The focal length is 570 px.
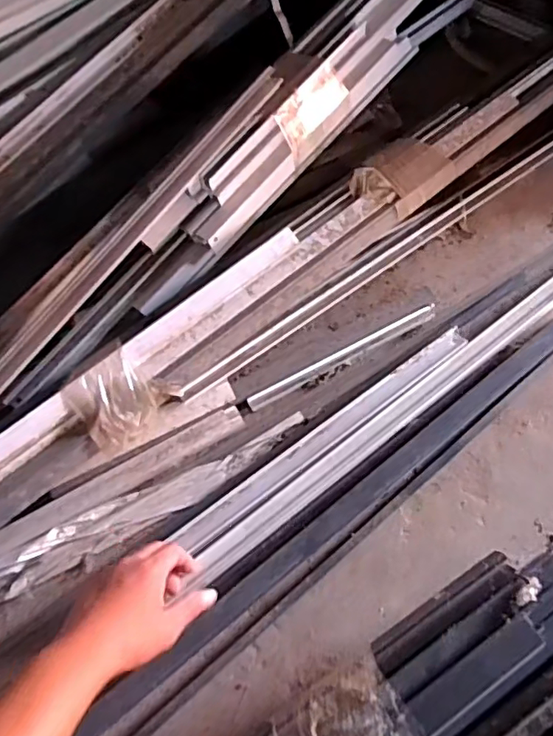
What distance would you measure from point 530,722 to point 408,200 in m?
0.575

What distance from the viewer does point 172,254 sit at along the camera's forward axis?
0.729 meters

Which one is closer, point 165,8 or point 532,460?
point 532,460

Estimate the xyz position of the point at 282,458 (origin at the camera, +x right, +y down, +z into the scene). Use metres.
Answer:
(0.010, 0.105, 0.666)

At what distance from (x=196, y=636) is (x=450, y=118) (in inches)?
28.43

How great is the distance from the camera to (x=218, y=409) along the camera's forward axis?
69.2 centimetres

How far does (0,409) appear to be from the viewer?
27.12 inches

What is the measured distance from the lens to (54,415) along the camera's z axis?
0.628 m

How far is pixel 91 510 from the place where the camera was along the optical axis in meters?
0.683

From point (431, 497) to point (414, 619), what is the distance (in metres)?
0.163

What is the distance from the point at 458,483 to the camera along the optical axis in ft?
2.096

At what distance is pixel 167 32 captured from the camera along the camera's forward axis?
2.430 feet

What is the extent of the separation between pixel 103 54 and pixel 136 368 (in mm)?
434

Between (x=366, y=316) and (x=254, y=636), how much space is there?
392mm

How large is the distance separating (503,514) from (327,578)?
20.8cm

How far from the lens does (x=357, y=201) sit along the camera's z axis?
0.711 m

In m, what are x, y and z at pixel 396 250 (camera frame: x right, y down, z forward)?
(0.163, -0.159, 0.745)

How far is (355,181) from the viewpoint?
0.716 metres

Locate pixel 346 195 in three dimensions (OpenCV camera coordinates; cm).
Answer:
(9.3, -22.3, 71.8)

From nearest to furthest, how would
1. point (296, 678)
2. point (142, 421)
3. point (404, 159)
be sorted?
point (296, 678) → point (142, 421) → point (404, 159)

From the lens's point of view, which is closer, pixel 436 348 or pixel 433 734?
pixel 433 734

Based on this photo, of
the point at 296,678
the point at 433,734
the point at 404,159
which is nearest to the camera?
the point at 433,734

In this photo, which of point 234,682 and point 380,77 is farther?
point 380,77
